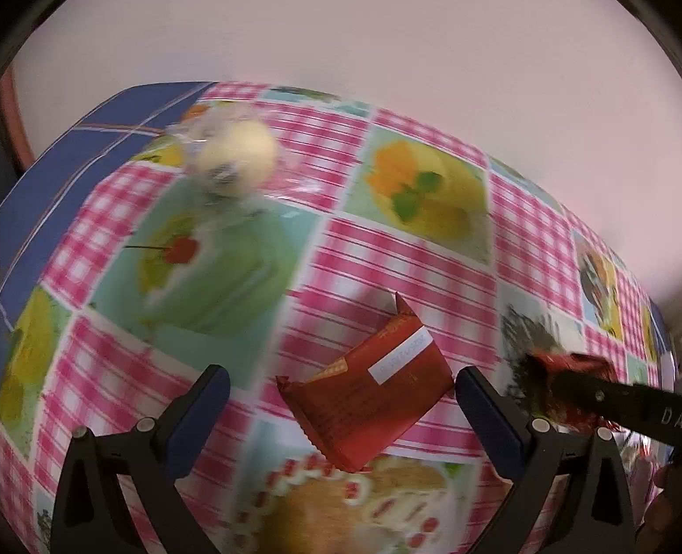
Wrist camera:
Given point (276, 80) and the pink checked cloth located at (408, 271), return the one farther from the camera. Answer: Point (276, 80) is the farther one.
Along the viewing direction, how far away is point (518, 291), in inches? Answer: Somewhere near 6.7 in.
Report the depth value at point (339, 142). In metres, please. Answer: It's roughly 0.209 m from the lens.
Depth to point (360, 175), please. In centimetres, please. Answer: It's about 19.4 cm away.
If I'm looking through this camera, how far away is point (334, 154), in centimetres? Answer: That's 20.1 cm.
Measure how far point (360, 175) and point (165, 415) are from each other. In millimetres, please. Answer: Around 191 mm.
